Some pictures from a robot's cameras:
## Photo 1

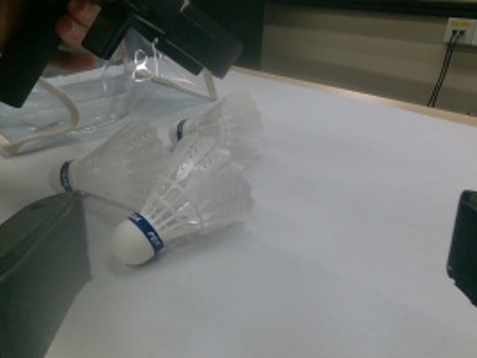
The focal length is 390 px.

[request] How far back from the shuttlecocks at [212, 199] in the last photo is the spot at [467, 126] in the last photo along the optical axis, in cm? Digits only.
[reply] 18.6
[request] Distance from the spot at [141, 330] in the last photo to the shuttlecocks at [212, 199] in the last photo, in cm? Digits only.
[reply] 7.8
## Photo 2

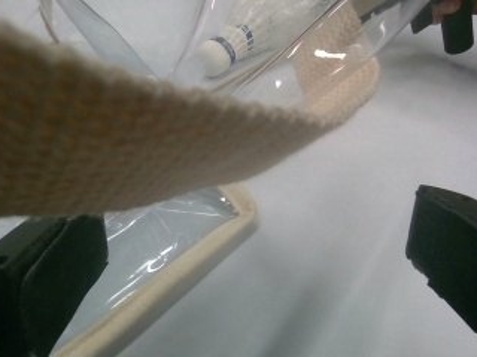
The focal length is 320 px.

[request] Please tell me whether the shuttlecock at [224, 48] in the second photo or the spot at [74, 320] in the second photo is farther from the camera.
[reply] shuttlecock at [224, 48] in the second photo
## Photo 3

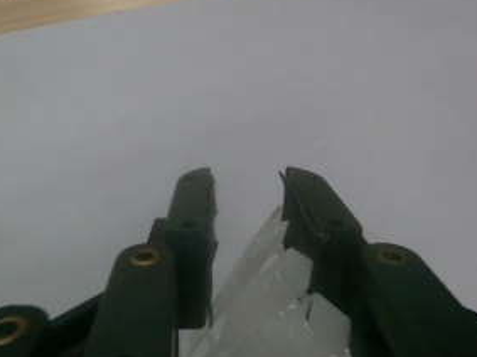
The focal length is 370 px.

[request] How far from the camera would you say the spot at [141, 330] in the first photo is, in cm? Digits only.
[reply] 17.5
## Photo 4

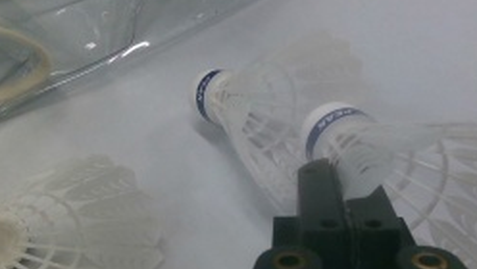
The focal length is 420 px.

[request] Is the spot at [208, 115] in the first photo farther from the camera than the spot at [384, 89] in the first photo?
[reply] No
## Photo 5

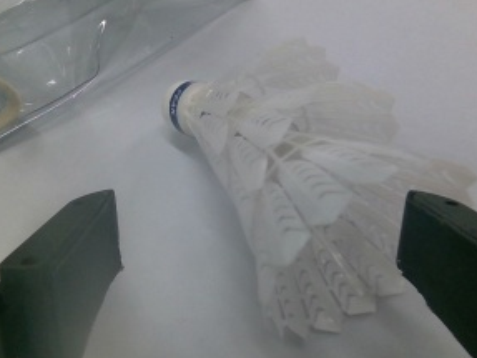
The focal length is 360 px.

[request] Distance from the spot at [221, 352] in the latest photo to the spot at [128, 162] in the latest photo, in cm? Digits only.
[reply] 10.2
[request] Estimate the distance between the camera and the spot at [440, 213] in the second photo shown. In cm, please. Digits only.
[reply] 7.3
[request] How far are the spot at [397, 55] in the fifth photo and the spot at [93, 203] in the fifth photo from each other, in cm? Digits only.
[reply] 17.5
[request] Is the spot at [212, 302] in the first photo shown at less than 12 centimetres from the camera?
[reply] No
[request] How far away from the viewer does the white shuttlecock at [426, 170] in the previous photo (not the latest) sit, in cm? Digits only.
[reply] 12.6
